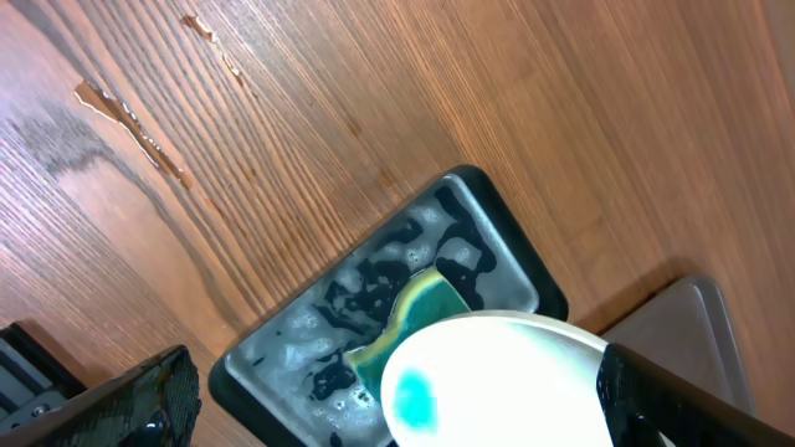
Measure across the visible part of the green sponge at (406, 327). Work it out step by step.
Real size ≈ 11.5 cm
Opposite edges: (359, 376), (450, 284)
Size in pixels = √((450 − 359)² + (376 − 284)²) = 129 px
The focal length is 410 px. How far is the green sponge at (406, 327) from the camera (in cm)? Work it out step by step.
Distance = focal length × real size ÷ size in pixels = 410 × 11.5 ÷ 129 = 36.6 cm
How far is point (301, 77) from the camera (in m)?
0.316
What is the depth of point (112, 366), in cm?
31.0
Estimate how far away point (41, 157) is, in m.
0.278
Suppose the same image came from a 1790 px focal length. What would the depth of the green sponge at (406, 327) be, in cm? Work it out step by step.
Distance = focal length × real size ÷ size in pixels = 1790 × 11.5 ÷ 129 = 159.6 cm
